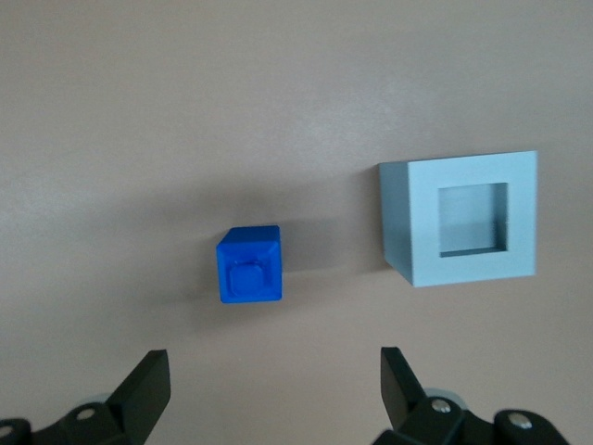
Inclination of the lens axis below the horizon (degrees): 81
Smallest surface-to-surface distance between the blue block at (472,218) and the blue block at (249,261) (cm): 9
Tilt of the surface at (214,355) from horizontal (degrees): 0
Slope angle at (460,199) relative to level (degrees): 3
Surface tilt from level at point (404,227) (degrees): 88
